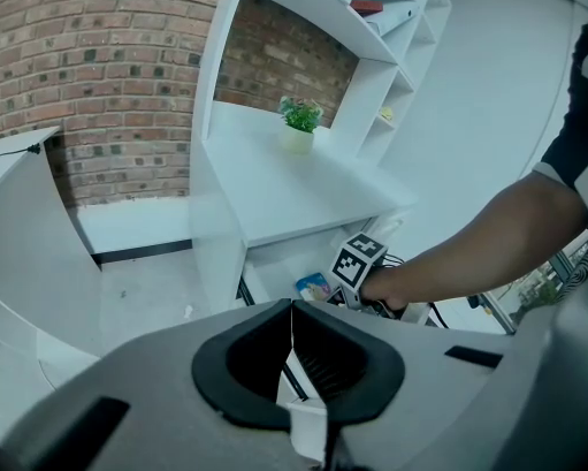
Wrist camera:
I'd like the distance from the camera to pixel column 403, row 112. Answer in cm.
Seen from the camera, pixel column 403, row 112 lies at a depth of 74.9 centimetres.
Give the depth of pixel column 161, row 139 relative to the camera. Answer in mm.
In this image, the depth of pixel column 161, row 139 is roughly 534 millimetres.
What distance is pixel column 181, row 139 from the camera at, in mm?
The camera is separated from pixel column 181, row 139 by 580 millimetres.
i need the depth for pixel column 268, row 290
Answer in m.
From the viewpoint of this photo, pixel column 268, row 290 is 0.401 metres away.
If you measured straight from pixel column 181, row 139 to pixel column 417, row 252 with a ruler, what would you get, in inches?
In the real scene, pixel column 181, row 139 and pixel column 417, row 252 are separated by 62.9 inches, point to point.
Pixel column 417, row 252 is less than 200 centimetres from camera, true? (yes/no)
yes
